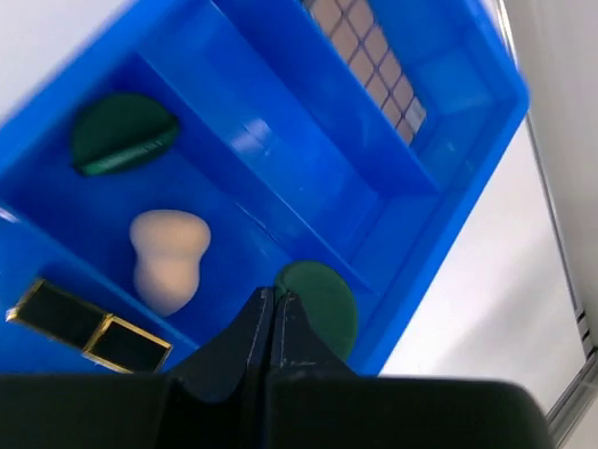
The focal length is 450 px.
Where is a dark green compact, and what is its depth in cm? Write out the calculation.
Position in the image: (127, 129)
Opposite edges: (72, 139), (178, 122)
Apparent size = √((178 - 72)² + (139 - 122)²) = 107 px
True size ≈ 4.7 cm
Distance = focal length · true size / apparent size = 450 · 4.7 / 107 = 19.8 cm
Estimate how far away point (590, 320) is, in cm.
58.3
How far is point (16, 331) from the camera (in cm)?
21.4
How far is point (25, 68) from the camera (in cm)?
21.5
